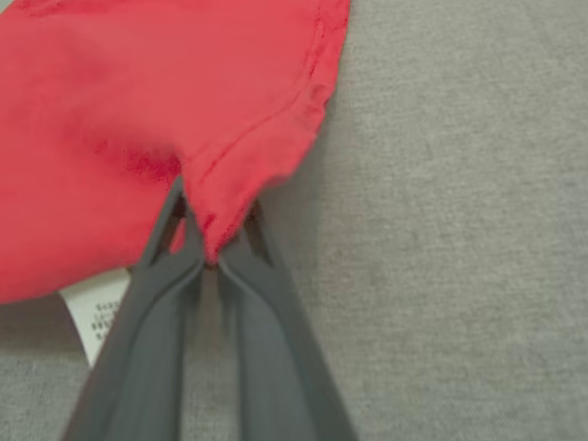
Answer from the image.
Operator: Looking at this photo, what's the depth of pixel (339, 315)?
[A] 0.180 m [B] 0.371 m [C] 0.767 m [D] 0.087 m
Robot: [A]
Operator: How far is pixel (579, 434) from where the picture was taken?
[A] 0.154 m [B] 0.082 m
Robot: [A]
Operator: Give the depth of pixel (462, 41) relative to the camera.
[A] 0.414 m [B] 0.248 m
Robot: [B]
